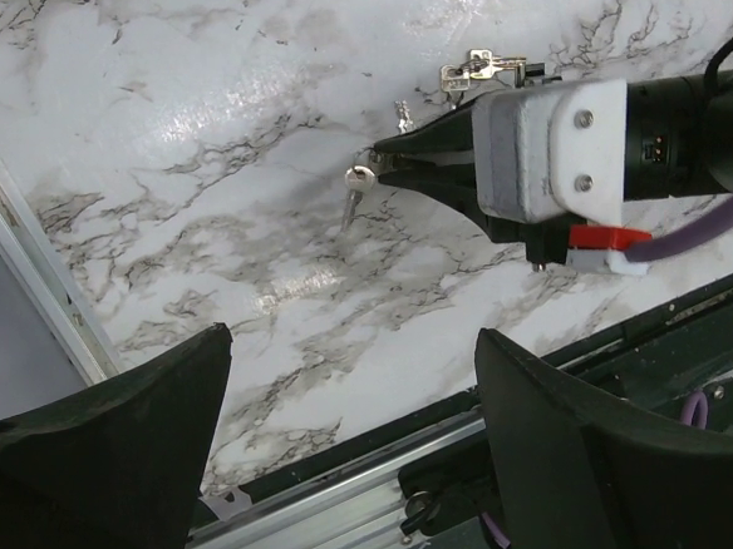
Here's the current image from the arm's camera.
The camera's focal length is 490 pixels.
farther from camera (pixel 472,189 vs pixel 244,347) ... Pixel 244,347
shallower of pixel 635,77 and pixel 122,125 ... Pixel 122,125
pixel 35,534/pixel 463,253 farther from lens ... Pixel 463,253
viewer distance to pixel 488,461 ... 39.1 cm
